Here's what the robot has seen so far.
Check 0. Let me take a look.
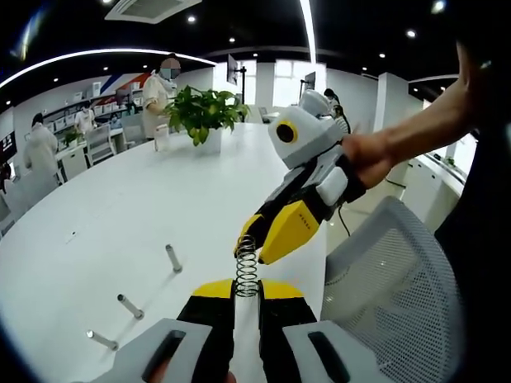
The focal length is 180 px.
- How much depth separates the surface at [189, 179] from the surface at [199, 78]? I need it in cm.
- approximately 467.5 cm
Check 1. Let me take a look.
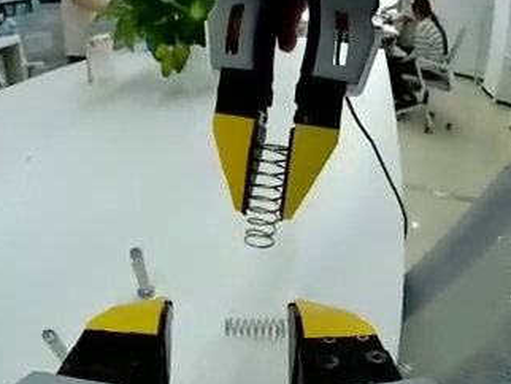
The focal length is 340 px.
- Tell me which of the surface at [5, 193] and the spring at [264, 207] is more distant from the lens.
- the surface at [5, 193]
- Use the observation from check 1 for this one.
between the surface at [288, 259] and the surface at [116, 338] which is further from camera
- the surface at [288, 259]
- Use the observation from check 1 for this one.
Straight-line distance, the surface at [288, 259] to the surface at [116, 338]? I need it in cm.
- approximately 29.3 cm
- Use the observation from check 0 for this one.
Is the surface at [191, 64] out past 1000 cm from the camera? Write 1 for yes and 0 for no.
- 0
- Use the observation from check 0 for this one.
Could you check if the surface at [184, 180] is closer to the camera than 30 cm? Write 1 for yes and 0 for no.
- 0
